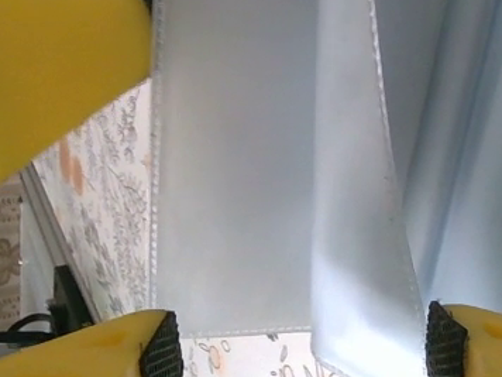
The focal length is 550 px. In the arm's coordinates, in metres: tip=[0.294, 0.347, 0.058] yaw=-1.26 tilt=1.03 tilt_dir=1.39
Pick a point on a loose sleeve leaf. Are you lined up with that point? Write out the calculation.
Loose sleeve leaf: pixel (364, 137)
Spot straight below the gripper: (376, 311)
Gap right in the picture ≈ 0.003 m
Gap up in the picture ≈ 0.034 m
Picture right, in the arm's axes = (cos(yaw), sin(yaw)) = (cos(-1.26), sin(-1.26)) = (0.306, -0.952)
Picture up, in the arm's axes = (-sin(yaw), cos(yaw)) = (0.952, 0.306)
Move = gap right × picture right + gap up × picture up = 0.003 × (0.306, -0.952) + 0.034 × (0.952, 0.306) = (0.033, 0.008) m
New position = tip + move = (0.294, 0.347) + (0.033, 0.008) = (0.327, 0.355) m
Distance to move = √(0.033² + 0.008²) = 0.034 m
Lined up (within 0.02 m)? 0.034 ≥ 0.02, so no
